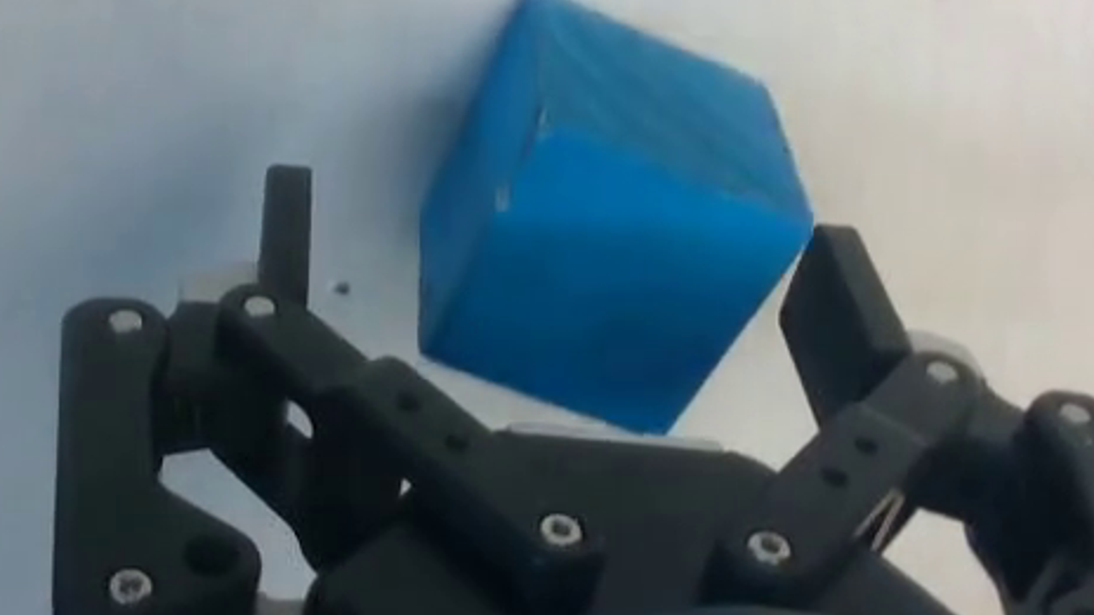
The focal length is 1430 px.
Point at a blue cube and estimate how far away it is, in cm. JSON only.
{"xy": [614, 215], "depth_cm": 22.5}
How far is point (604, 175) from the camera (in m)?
0.221
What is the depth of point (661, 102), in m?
0.239
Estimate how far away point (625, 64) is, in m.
0.245
